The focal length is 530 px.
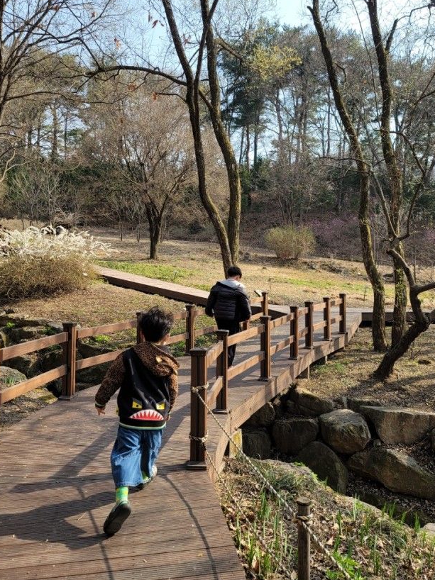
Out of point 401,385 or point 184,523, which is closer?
point 184,523

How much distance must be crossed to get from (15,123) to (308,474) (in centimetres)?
1889

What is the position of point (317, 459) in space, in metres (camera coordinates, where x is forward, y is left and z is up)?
(7.99, -1.48, -2.52)

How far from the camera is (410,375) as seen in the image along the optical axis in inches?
384

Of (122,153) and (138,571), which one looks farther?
(122,153)

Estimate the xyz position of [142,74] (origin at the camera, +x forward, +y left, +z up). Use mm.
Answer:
(25291, 3574, 10366)

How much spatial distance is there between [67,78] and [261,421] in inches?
336

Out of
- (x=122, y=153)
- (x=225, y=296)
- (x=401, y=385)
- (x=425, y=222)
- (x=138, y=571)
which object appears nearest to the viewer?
(x=138, y=571)

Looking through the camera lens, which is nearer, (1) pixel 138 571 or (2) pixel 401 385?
(1) pixel 138 571

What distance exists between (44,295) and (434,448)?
897cm

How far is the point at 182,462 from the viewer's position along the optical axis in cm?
458

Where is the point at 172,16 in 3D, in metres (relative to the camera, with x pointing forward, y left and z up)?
(10.80, 0.93, 5.62)

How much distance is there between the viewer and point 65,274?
41.6 ft

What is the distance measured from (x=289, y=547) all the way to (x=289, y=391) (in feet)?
18.6

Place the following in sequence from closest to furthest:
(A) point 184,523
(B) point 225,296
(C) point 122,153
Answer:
(A) point 184,523
(B) point 225,296
(C) point 122,153

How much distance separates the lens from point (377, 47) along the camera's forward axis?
974 cm

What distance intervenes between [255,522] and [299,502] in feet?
5.31

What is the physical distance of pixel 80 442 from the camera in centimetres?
509

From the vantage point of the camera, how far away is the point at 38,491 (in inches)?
157

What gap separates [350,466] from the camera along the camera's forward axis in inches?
316

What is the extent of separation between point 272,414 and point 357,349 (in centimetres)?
352

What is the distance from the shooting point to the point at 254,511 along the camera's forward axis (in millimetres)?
4265

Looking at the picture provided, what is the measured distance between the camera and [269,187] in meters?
38.4
